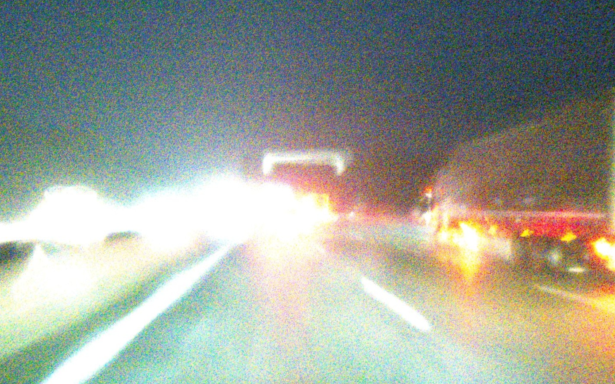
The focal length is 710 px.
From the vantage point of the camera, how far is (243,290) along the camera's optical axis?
512 inches

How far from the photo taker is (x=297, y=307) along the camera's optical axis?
422 inches

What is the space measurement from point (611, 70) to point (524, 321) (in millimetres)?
6326

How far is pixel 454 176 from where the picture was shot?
2753 centimetres

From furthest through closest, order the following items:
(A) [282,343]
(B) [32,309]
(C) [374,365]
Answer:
(B) [32,309] → (A) [282,343] → (C) [374,365]

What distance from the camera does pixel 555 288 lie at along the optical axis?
14687 mm

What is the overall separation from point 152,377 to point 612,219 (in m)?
11.4

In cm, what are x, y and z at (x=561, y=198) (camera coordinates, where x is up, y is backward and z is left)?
(-15, -1765, -620)

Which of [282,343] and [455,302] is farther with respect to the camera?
[455,302]

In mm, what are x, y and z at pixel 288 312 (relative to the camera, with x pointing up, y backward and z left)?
(-1678, -10343, 273)

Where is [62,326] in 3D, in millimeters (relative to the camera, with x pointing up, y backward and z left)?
(-1632, -8979, 3113)

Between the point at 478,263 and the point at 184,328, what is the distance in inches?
666

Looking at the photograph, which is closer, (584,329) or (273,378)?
(273,378)

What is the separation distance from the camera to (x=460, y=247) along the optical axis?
79.7ft

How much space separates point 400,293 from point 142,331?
16.7 feet

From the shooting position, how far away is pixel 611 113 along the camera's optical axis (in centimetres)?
1388

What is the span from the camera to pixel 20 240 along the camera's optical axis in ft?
45.5

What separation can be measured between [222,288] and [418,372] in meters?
7.11

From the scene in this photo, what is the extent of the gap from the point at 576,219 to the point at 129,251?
1003cm

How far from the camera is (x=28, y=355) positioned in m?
7.41

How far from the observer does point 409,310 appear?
11.0m

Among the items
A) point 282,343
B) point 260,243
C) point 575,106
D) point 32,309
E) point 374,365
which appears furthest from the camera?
point 260,243

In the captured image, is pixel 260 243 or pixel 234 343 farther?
pixel 260 243
